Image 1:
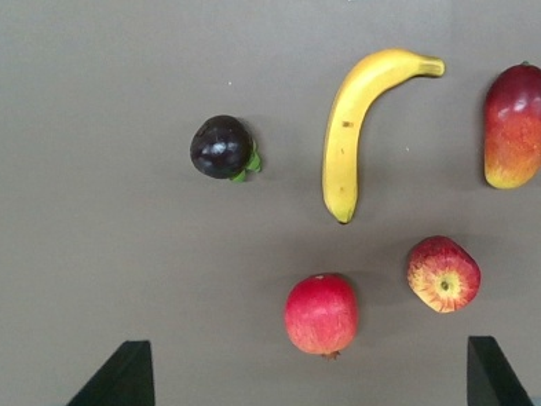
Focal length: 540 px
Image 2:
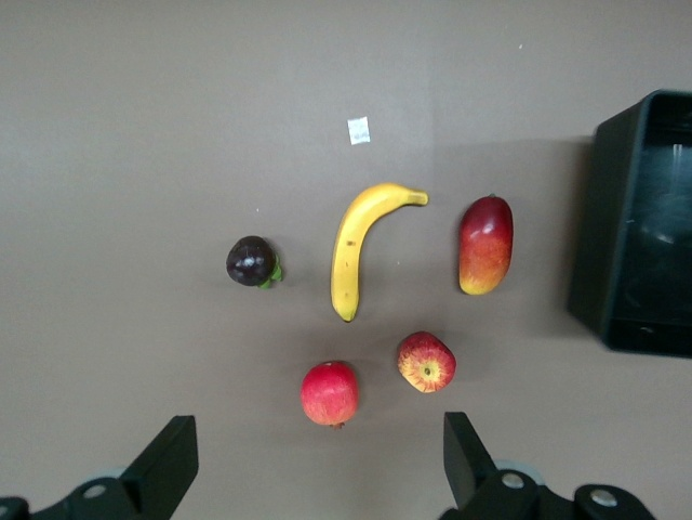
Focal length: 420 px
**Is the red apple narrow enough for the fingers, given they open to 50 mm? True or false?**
False

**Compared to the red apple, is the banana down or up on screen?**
Up

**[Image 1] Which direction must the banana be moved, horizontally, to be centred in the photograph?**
Left

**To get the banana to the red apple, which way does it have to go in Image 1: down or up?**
Down

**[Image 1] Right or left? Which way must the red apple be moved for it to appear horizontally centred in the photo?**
Left

